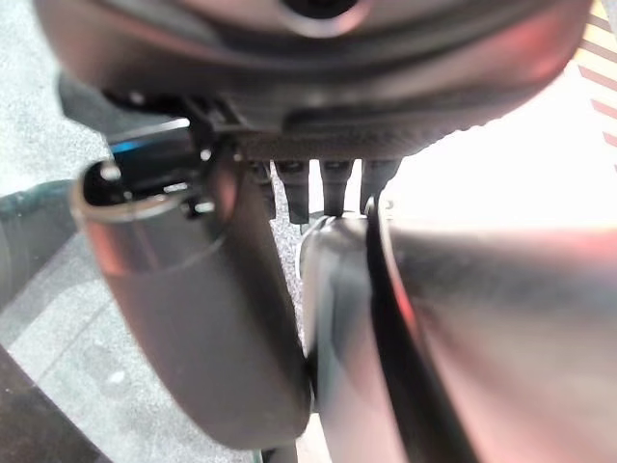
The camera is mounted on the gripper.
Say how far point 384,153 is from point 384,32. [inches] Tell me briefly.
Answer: Measured point to point, point 384,153 and point 384,32 are 1.5 inches apart.
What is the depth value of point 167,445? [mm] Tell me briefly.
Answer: In this image, the depth of point 167,445 is roughly 541 millimetres.
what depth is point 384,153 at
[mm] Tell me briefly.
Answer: Point 384,153 is at a depth of 77 millimetres.
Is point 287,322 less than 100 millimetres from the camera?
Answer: yes
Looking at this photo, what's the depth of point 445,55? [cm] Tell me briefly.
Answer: Seen from the camera, point 445,55 lies at a depth of 4.4 centimetres.
